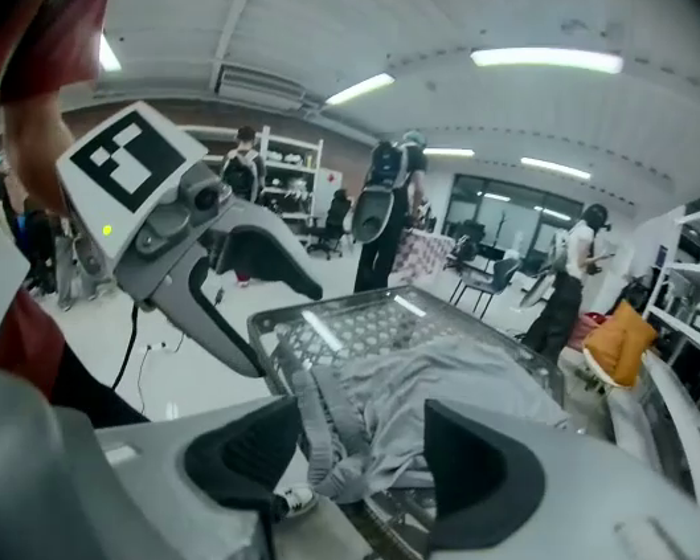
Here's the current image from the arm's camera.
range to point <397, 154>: 140.3 centimeters
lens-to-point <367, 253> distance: 187.7 centimeters
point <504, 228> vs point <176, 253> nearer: point <176, 253>
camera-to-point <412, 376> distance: 31.4 centimeters
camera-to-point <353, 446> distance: 19.9 centimeters
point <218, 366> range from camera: 114.3 centimeters
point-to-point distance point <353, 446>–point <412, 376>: 16.1 centimeters
